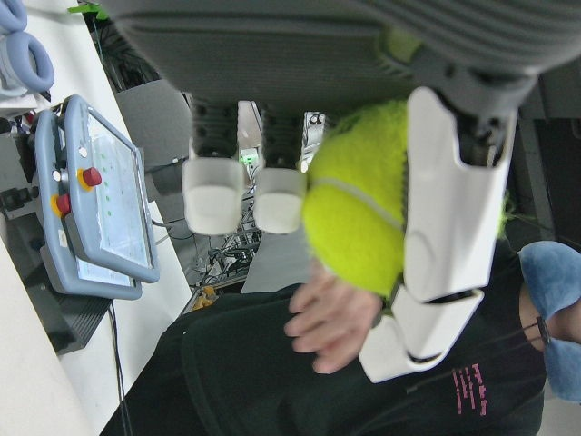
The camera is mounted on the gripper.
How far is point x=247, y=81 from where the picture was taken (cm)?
Seen from the camera, point x=247, y=81 lies at a depth of 10 cm.
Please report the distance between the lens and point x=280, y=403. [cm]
The z-distance from the camera to point x=280, y=403 is 79 cm.
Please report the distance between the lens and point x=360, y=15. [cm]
Point x=360, y=15 is at a depth of 7 cm.
